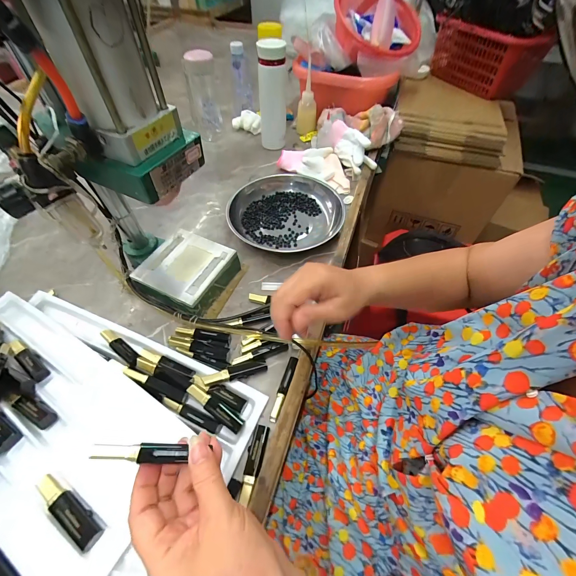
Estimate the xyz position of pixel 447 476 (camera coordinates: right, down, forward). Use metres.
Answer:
(0.107, 0.126, 0.188)

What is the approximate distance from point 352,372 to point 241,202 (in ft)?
1.311

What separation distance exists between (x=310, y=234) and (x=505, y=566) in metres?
0.486

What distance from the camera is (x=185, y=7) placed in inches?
56.84

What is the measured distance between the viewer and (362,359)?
0.439 m

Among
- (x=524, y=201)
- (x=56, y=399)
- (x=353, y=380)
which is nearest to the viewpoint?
(x=56, y=399)

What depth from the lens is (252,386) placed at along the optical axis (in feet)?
1.248

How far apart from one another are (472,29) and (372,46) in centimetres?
29.6

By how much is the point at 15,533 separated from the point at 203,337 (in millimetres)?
249

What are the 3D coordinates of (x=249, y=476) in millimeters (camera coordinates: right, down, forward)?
(-44, 212, 317)

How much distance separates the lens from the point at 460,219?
81.6 cm

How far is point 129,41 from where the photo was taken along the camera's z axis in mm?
229

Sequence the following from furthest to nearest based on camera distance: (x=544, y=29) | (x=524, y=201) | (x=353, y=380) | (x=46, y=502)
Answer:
(x=524, y=201)
(x=544, y=29)
(x=353, y=380)
(x=46, y=502)

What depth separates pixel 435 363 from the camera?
263 millimetres

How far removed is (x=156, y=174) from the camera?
0.917 ft

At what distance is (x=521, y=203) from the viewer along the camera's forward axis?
1.118 meters

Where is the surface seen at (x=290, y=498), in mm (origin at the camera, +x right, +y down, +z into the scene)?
(3, 274, 367)

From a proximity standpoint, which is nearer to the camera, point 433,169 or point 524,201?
point 433,169

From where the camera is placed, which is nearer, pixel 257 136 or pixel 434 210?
pixel 257 136

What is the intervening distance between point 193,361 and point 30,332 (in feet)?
0.767

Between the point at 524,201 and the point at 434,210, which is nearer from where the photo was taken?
the point at 434,210

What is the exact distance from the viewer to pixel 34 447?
0.297 m
